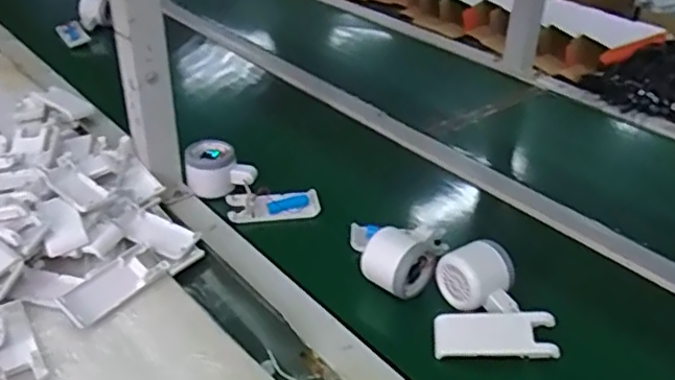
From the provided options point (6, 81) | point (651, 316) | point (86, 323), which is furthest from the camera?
point (6, 81)

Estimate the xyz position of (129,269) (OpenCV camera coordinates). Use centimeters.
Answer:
(-20.2, 7.7, 61.7)

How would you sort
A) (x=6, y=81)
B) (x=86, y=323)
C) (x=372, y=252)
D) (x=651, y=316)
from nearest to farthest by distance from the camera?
(x=86, y=323), (x=372, y=252), (x=651, y=316), (x=6, y=81)

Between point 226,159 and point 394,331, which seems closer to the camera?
point 394,331

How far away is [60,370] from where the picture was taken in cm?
52.4

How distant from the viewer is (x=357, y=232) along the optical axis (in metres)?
0.710

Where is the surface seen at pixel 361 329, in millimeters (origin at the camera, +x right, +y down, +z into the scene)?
(24, 142, 648)

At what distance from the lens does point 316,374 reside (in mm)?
539

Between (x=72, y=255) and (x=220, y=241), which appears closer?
(x=72, y=255)

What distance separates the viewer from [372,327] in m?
0.643

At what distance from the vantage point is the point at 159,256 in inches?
25.07

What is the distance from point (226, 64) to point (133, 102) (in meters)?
0.605

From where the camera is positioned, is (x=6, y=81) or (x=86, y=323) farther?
(x=6, y=81)

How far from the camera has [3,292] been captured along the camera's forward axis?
57.5 cm

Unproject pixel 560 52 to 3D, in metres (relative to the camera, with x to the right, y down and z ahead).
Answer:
(0.407, -0.251, 1.166)

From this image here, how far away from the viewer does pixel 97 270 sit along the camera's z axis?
2.007ft

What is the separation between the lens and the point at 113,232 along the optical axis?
0.646 meters

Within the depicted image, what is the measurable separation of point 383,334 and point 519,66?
68.5cm

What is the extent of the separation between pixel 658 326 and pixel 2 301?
2.356 ft

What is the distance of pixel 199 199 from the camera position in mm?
760

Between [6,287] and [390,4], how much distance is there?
1.136m

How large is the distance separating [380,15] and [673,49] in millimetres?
659

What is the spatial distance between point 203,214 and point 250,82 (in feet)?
2.173
